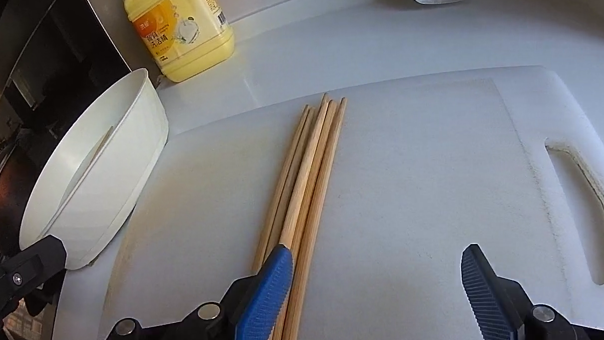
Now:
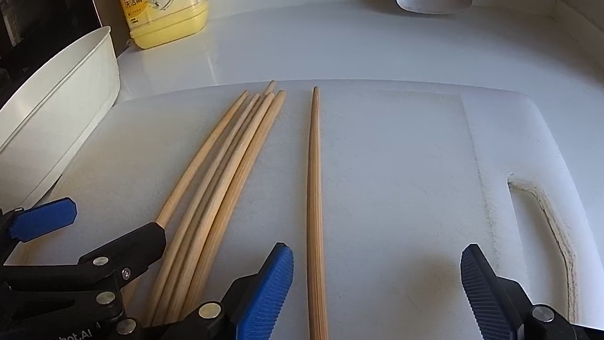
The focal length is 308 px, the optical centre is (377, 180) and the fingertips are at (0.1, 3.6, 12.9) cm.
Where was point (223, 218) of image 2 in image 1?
[312, 225]
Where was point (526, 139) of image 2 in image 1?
[554, 106]
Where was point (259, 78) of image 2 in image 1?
[306, 92]
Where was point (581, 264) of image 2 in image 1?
out of view
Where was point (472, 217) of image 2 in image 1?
[519, 179]
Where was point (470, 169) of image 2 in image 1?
[512, 140]
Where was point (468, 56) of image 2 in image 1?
[489, 38]
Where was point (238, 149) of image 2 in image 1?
[310, 158]
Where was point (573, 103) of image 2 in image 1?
[589, 65]
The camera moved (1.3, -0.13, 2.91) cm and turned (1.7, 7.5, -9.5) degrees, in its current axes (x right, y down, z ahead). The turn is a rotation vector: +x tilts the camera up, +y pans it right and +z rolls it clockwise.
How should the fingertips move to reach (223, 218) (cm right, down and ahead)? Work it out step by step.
In image 1: (312, 225)
Lens distortion: too large to triangulate
Depth by eye ≈ 13.4 cm
Right of the camera ≈ -7.4 cm
Down from the camera ≈ 1.8 cm
Offset = (right, down, depth) - fingertips = (-7.4, 1.8, 13.4) - (0.1, 3.6, 12.9) = (-7.5, -1.8, 0.5) cm
Would the fingertips close on that exact spot? no
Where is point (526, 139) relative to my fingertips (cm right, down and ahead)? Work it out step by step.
In image 1: (554, 106)
Lens distortion: too large to triangulate
Depth by eye ≈ 17.6 cm
Right of the camera ≈ 9.4 cm
Down from the camera ≈ -2.6 cm
Offset = (right, down, depth) - fingertips = (9.4, -2.6, 17.6) - (0.1, 3.6, 12.9) = (9.3, -6.2, 4.7) cm
Would the fingertips close on that exact spot? no
